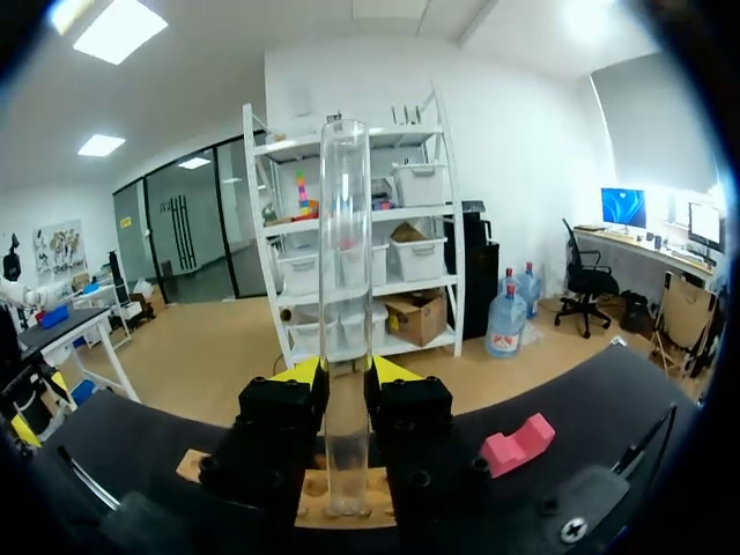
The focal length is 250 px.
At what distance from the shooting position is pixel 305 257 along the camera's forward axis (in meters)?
1.320

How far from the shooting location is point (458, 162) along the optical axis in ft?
5.487

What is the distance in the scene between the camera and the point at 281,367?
1.687 meters

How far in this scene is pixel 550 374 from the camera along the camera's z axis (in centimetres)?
105.3

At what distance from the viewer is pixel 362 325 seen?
86 millimetres

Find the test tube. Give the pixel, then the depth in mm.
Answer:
[345, 290], 85 mm

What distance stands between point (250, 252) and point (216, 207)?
2.726ft

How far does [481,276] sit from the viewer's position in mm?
1541

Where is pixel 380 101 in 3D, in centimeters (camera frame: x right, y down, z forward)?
(20.0, -126.9, 151.9)

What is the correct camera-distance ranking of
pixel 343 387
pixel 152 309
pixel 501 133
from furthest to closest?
pixel 152 309 → pixel 501 133 → pixel 343 387

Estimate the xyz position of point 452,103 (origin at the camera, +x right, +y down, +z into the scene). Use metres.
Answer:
(0.792, -1.340, 1.520)

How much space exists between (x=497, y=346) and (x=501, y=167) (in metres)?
1.426

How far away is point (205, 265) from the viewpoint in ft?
10.477

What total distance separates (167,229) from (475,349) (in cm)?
428.9

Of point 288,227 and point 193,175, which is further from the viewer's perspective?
point 193,175

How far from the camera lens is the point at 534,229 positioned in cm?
177.9

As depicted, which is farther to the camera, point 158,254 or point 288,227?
point 158,254

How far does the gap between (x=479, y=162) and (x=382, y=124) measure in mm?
836
